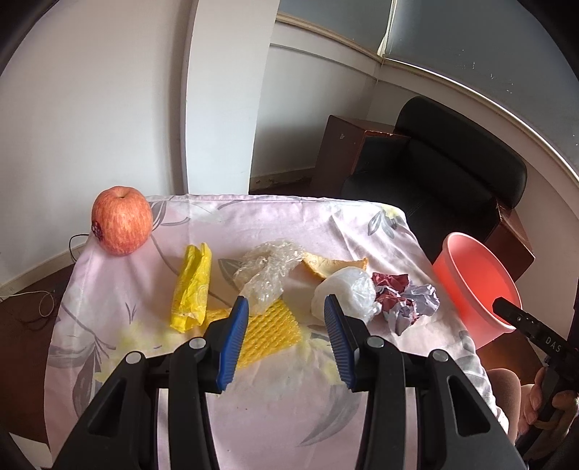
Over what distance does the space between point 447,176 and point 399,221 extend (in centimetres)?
81.2

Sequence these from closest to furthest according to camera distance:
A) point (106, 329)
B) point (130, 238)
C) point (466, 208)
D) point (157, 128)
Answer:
point (106, 329) < point (130, 238) < point (157, 128) < point (466, 208)

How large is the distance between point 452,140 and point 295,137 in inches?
34.72

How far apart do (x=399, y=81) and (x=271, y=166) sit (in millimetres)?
1036

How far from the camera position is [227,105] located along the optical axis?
0.628 meters

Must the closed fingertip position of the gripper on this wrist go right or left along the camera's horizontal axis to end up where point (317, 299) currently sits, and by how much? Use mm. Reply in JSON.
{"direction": "right", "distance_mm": 29}

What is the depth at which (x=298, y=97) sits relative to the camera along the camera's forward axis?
1001 millimetres

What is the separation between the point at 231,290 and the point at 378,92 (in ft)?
5.409

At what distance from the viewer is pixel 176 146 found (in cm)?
71.7

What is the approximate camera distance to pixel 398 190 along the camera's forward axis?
0.804 meters

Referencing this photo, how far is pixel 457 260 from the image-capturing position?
37.5 cm

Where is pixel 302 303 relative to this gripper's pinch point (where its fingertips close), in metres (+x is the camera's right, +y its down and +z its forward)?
(0.016, 0.027, 0.100)

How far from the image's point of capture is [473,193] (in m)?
0.762

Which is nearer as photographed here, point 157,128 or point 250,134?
point 157,128

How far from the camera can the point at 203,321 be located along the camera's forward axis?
0.588 ft

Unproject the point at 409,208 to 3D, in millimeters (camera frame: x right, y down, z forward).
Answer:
(437, -136, 713)

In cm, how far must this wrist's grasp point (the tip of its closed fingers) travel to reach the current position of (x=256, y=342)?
7.5

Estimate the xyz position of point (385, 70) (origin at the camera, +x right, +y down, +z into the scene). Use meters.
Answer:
(0.649, -1.167, 1.037)

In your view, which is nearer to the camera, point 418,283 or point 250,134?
point 418,283

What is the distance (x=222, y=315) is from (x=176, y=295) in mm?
46

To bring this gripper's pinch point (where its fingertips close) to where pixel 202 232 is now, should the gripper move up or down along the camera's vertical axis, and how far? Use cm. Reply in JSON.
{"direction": "up", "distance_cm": 5.1}

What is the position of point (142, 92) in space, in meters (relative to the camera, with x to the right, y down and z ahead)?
(-0.484, -0.513, 0.491)

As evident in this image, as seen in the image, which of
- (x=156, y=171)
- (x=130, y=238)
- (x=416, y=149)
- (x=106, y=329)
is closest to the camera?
(x=106, y=329)

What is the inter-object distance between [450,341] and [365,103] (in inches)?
62.82

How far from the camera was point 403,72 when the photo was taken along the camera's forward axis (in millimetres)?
949

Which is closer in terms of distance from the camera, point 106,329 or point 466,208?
point 106,329

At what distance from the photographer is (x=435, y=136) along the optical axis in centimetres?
86.4
